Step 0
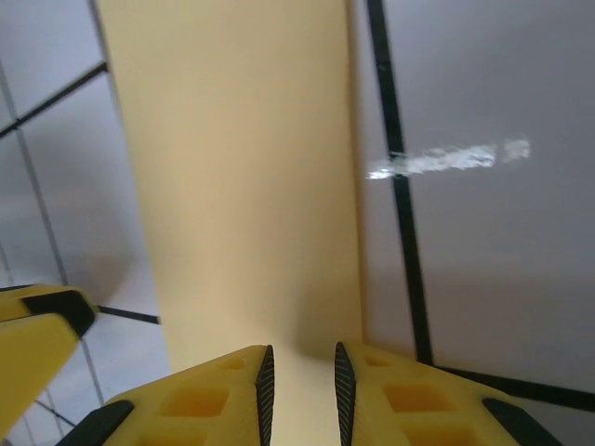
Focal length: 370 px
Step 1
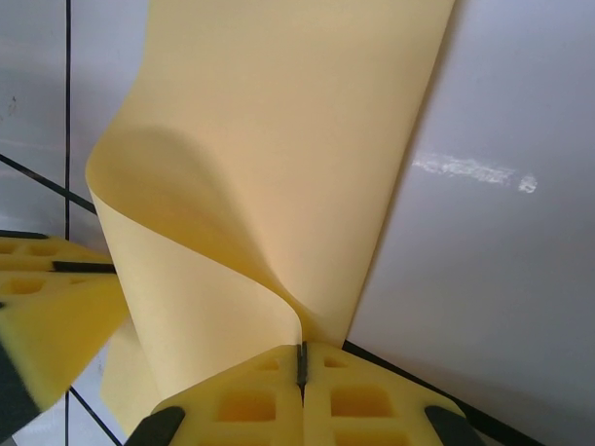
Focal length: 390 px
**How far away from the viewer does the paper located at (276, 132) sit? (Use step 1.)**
3.6 in

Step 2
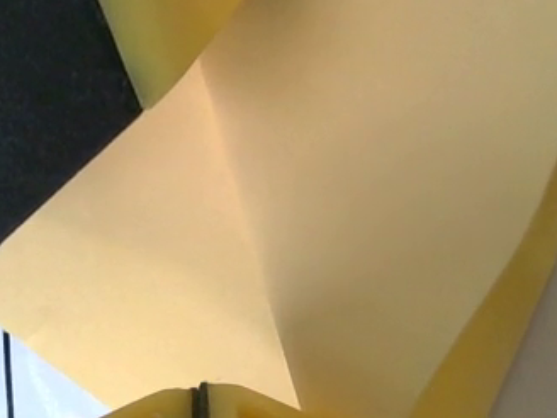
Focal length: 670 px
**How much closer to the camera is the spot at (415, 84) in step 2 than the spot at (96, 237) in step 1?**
2.6 in

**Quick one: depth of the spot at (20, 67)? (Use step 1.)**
7.2 in

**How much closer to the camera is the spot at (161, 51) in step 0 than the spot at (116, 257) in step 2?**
1.3 in

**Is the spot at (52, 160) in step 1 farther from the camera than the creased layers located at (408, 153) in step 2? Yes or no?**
yes

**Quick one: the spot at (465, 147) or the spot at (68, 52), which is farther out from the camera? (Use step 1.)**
the spot at (68, 52)

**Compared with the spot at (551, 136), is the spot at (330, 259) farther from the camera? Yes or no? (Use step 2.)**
yes

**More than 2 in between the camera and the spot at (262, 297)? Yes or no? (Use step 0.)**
yes

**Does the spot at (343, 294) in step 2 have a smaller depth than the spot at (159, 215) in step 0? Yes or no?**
yes

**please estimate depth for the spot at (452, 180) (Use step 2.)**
3.5 in

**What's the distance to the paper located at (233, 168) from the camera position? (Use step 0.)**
4.2 in

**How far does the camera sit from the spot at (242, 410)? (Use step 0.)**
2.4 in

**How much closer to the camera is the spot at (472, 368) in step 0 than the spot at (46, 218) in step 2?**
3.2 in

